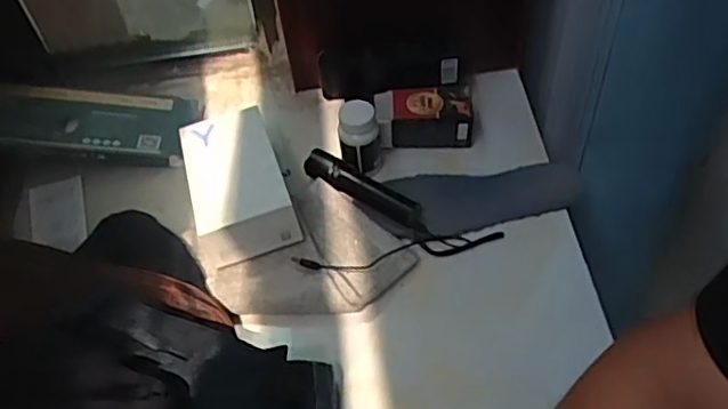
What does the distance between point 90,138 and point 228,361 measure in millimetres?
364

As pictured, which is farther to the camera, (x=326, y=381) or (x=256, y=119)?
(x=256, y=119)

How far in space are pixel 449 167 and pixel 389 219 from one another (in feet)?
0.340

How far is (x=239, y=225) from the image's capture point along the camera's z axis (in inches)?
25.75

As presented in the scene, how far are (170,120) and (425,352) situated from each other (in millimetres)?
427

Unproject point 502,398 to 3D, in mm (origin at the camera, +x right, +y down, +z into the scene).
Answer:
(126, 176, 617)

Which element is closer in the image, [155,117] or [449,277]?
[449,277]

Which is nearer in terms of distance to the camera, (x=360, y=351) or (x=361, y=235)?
(x=360, y=351)

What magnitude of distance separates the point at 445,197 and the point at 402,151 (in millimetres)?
75

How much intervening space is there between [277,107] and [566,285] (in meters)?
0.402

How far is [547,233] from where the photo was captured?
2.344 feet

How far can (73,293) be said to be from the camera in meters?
0.599

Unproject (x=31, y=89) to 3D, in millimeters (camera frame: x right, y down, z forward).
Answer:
(-398, -137, 810)

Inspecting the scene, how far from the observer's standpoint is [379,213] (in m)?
0.730

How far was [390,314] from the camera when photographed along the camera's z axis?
2.184ft

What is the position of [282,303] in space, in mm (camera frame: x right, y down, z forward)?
(-79, 96, 657)

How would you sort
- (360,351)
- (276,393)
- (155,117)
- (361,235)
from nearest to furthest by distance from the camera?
1. (276,393)
2. (360,351)
3. (361,235)
4. (155,117)

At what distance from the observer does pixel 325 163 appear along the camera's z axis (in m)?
0.756

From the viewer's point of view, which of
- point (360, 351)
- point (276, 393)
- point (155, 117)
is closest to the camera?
point (276, 393)

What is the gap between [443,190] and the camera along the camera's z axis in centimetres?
77.4

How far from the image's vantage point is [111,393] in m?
0.505

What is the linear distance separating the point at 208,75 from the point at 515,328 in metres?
0.504

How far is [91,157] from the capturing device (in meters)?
0.774
